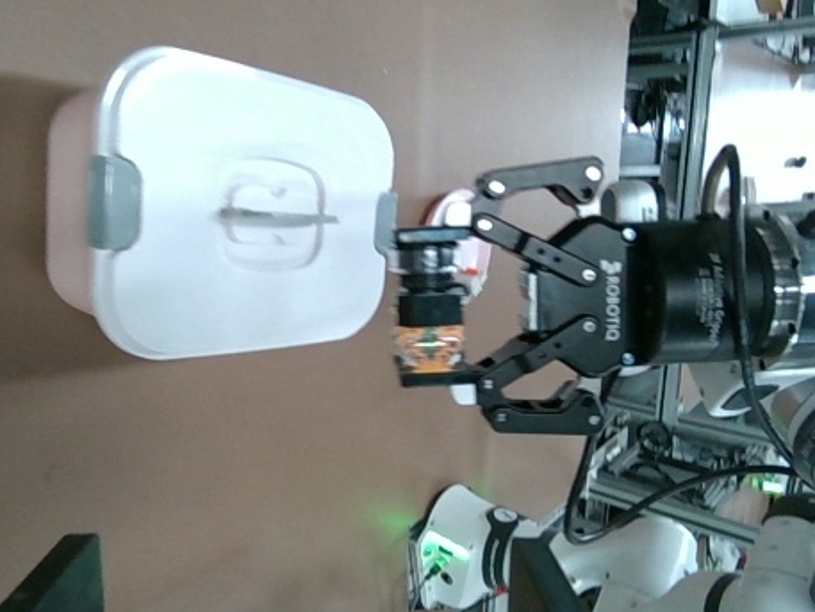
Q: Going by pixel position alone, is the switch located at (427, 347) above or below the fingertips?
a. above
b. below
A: a.
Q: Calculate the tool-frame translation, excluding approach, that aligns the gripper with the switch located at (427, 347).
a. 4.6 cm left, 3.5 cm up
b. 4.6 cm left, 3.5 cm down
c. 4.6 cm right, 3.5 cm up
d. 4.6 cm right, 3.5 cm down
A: c.
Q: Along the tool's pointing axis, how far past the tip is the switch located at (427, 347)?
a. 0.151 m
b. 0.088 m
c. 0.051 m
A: a.
